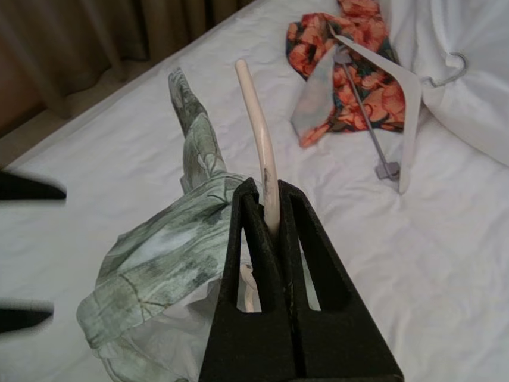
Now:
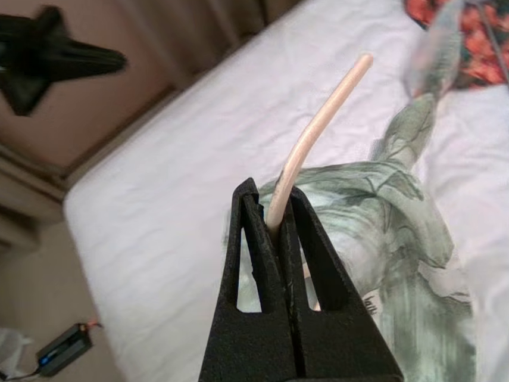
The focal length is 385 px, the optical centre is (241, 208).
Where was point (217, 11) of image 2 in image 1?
[95, 32]
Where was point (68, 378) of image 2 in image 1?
out of view
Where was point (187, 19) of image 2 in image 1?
[60, 36]
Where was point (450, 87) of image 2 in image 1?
[328, 130]
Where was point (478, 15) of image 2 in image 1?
[345, 74]
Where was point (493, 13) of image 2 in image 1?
[355, 73]
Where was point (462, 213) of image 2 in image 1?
[346, 236]
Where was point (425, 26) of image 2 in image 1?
[305, 77]
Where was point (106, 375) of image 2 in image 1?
out of view
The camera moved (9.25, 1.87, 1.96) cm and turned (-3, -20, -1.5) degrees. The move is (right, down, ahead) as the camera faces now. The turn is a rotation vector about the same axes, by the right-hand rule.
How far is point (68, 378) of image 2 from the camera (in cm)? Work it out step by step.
In image 1: out of view, so can't triangulate
Depth ≈ 144.5 cm
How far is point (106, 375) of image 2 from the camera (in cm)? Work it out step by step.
In image 1: out of view, so can't triangulate
Depth ≈ 140.6 cm
